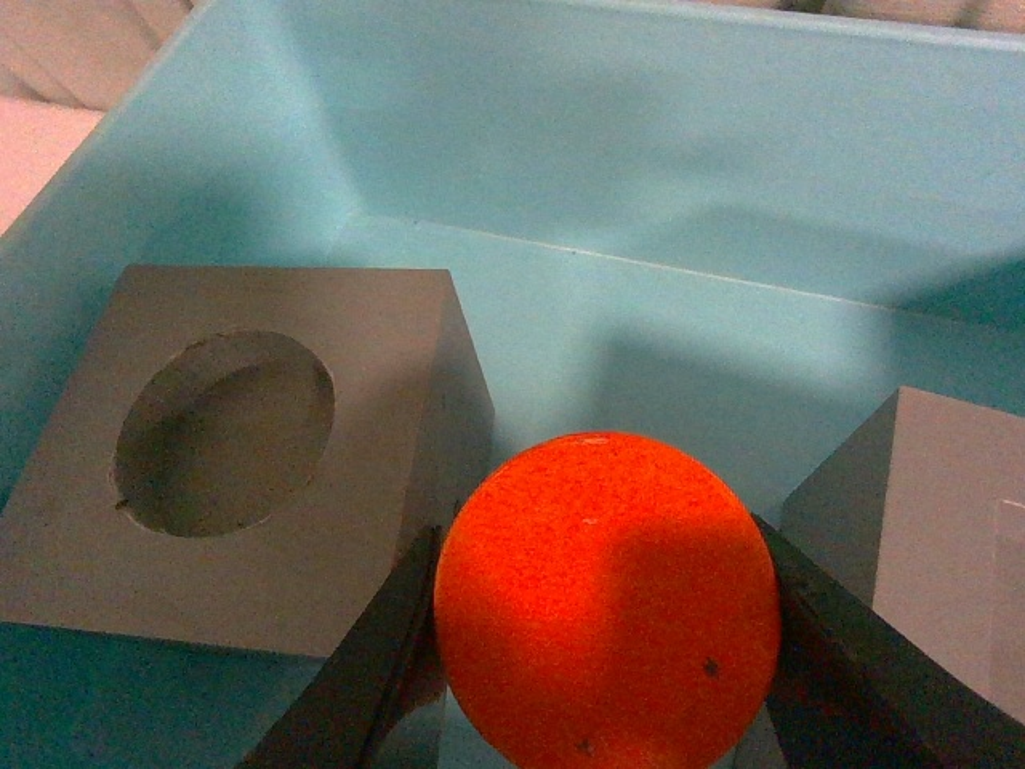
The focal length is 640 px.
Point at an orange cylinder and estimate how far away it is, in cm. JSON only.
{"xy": [606, 596], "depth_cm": 8.1}
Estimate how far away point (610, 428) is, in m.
0.228
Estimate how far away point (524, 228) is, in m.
0.264
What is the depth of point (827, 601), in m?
0.076
